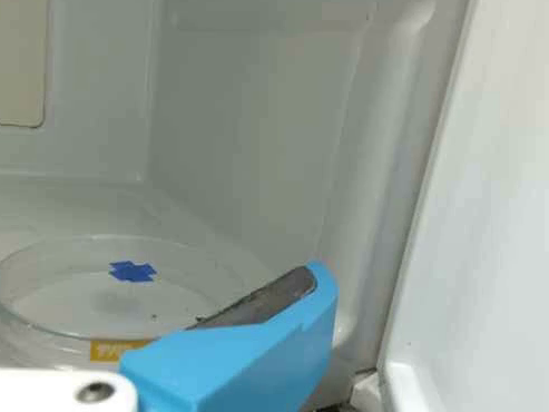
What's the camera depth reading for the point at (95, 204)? approx. 350 millimeters
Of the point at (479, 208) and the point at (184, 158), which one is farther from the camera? the point at (184, 158)
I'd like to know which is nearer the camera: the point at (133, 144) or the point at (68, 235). the point at (68, 235)
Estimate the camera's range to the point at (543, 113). approx. 126 millimeters
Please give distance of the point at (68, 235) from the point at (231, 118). approx. 122 millimeters
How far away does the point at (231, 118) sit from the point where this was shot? approx. 302 millimeters
